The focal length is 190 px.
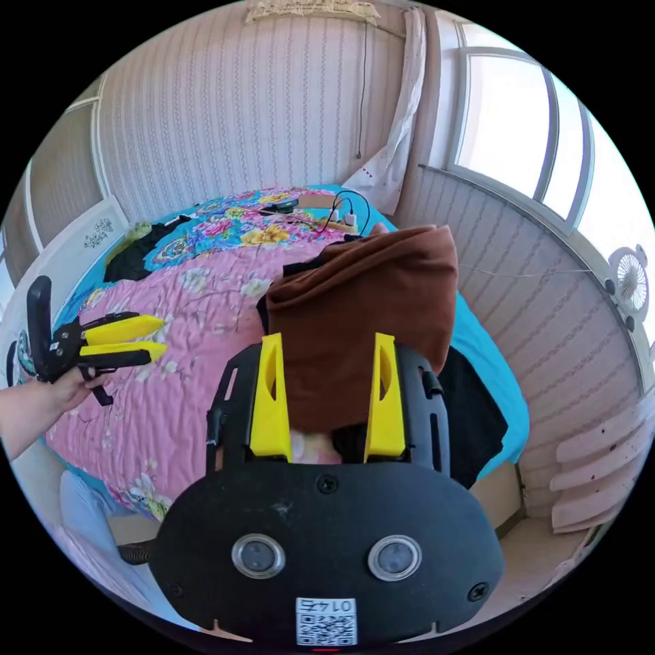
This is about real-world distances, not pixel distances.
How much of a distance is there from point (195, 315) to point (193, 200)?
1.499 meters

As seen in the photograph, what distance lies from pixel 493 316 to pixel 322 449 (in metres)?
1.056

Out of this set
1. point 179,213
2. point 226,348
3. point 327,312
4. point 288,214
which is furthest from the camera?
point 179,213

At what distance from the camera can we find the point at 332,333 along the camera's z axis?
28.4 cm

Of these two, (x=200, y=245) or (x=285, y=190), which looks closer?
(x=200, y=245)

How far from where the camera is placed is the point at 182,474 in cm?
22.8

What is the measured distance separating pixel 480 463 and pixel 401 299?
307 mm

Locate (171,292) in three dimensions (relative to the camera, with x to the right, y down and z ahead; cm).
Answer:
(-50.3, -13.9, 48.9)

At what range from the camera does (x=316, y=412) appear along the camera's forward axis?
284 mm

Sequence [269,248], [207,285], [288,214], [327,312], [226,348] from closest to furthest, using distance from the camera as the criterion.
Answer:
[327,312], [226,348], [207,285], [269,248], [288,214]

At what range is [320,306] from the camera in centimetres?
28.6

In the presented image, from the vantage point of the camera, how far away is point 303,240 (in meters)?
0.698

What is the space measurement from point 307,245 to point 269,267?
0.192 meters

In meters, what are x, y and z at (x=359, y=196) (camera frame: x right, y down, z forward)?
(0.220, -0.972, 1.126)

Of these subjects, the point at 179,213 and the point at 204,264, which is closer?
the point at 204,264

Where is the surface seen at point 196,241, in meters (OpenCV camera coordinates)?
(-0.624, -0.446, 0.720)

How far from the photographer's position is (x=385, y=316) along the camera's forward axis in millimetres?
253

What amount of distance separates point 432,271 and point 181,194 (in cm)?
192.5

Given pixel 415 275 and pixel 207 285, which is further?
pixel 207 285

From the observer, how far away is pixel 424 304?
9.22 inches

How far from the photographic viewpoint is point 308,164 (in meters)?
1.157

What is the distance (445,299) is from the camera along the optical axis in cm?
22.6

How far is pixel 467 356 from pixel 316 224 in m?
0.788
